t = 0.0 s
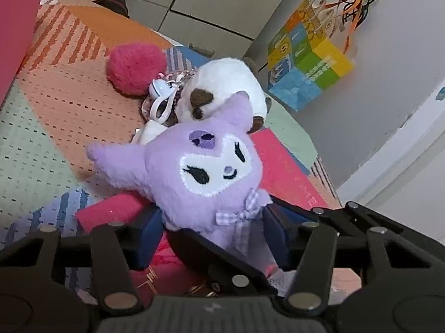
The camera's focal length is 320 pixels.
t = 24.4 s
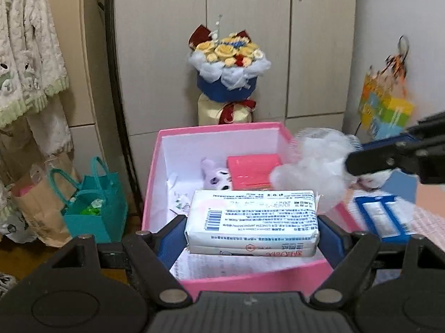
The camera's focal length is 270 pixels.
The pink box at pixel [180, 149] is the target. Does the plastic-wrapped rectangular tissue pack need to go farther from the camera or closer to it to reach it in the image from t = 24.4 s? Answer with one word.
farther
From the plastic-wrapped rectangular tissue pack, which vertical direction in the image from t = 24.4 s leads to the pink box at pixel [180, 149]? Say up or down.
up
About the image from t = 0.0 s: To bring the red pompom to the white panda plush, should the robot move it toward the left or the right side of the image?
right
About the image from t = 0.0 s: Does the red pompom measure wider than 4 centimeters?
yes
